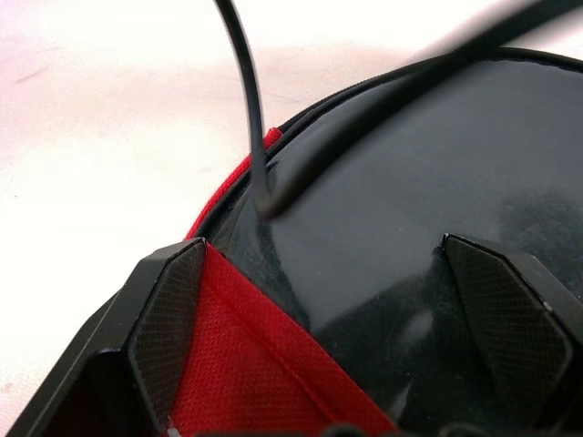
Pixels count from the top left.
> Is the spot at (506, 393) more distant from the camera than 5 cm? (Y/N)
Y
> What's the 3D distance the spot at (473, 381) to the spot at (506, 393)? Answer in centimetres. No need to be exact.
1 cm
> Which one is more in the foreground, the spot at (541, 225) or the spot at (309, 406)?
the spot at (309, 406)
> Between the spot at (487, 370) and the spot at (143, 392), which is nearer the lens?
the spot at (143, 392)
